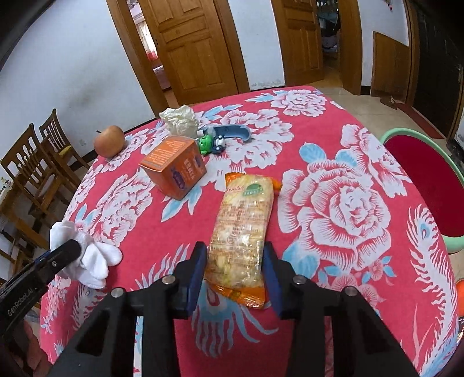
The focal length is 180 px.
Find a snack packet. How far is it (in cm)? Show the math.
Location: (243, 228)
Endpoints: (211, 237), (264, 242)
Size in pixels = sqrt((264 - 211)^2 + (242 - 237)^2) = 53 px
Actual size: about 3.7 cm
Distance from the camera = focal length * actual size / size in pixels = 180 * 3.7 / 53 = 12.6 cm
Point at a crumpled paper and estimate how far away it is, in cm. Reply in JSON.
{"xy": [179, 120], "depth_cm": 19.5}
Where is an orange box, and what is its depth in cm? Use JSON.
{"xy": [174, 170], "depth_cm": 15.8}
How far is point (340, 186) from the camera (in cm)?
14.8
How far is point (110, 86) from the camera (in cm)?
116.2
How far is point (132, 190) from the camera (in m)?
0.214
